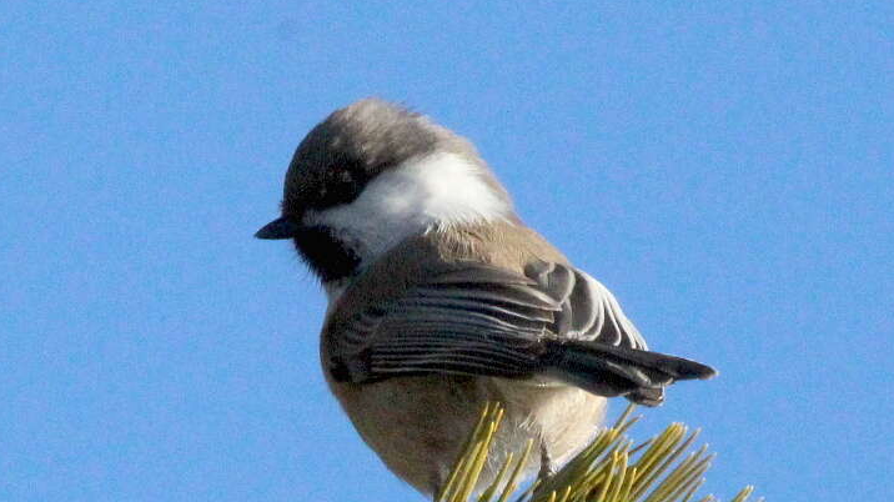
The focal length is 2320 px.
Tell me how far into the scene the chickadee sits, measured from the camera. A rough figure will do.
Answer: around 364 mm
What is the direct line distance between the point at (411, 265) and the chickadee at (451, 302)? A rough figure will do.
Answer: around 25 mm
Please report the distance between the lens and the point at (398, 224). A rough figure will do.
Answer: around 404 mm
How far does the point at (411, 265) lie from the point of view of this shot? A rough figure will do.
Answer: around 387 mm
